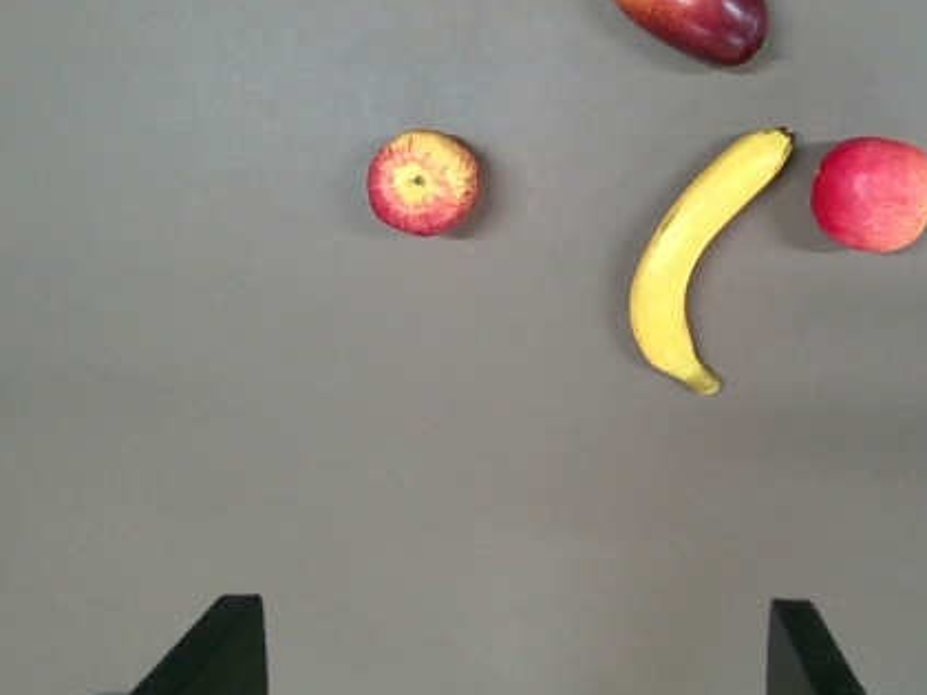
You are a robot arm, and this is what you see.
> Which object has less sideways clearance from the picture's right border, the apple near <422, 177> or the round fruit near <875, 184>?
the round fruit
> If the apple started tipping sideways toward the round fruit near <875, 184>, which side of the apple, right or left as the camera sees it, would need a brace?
right
